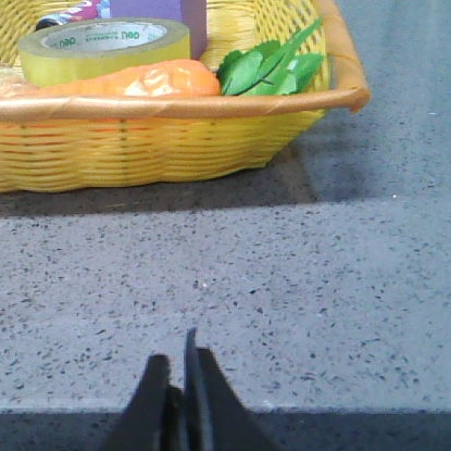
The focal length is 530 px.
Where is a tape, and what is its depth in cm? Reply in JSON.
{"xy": [72, 52], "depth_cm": 31.4}
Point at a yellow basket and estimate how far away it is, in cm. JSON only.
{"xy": [67, 142], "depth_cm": 25.5}
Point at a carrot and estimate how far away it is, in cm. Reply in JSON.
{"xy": [180, 77], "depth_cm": 25.2}
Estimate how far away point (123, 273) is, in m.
0.23
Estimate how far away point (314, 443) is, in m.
0.18
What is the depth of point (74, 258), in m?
0.25
